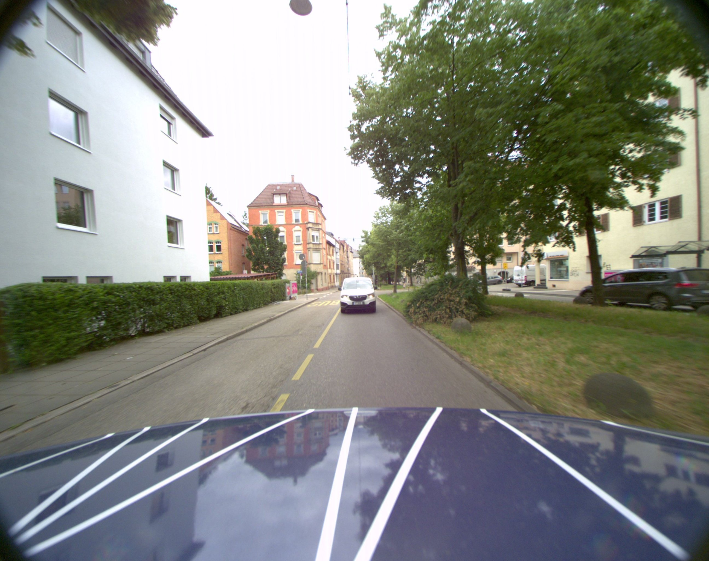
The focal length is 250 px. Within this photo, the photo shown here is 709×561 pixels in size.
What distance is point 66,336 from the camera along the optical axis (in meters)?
5.38

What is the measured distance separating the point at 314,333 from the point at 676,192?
21.7 meters

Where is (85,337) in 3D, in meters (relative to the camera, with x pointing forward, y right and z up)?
(5.71, -6.20, -1.25)

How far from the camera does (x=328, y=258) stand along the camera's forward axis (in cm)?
5279

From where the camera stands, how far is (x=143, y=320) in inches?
294

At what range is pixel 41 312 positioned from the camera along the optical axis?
5026 mm

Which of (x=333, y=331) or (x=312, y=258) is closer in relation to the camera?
(x=333, y=331)

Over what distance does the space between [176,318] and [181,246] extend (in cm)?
692

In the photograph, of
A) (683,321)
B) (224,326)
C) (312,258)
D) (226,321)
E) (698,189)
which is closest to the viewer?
(683,321)

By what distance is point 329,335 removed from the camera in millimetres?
7853

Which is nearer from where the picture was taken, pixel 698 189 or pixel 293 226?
pixel 698 189

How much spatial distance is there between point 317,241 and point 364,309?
29.7m

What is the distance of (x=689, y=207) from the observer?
45.0 feet

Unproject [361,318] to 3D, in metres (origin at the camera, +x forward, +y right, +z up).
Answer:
(10.92, 0.24, -1.53)

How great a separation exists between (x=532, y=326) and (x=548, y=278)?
2259 centimetres

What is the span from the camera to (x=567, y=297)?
54.1ft

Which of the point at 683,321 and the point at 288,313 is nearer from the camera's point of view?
the point at 683,321

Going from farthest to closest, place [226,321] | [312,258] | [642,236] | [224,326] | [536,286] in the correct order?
[312,258] > [536,286] > [642,236] > [226,321] > [224,326]

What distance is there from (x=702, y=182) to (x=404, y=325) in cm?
1848

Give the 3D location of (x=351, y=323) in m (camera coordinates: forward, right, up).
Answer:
(9.83, -0.18, -1.58)

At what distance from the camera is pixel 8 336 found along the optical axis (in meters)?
4.76

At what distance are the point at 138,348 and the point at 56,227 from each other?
17.3 feet

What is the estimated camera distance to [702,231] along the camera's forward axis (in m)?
13.2
